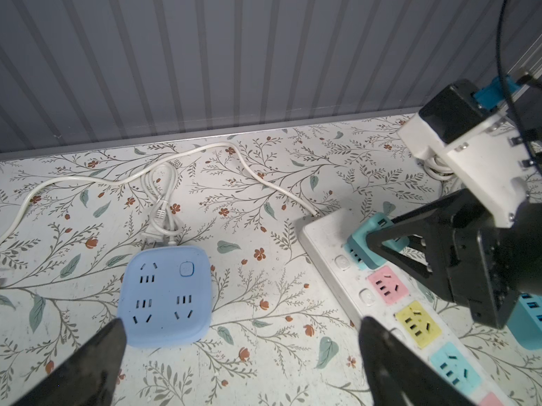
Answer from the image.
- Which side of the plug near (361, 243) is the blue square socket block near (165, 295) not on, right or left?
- right
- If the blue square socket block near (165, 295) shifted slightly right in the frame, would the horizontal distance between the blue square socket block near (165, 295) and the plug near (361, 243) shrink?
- yes
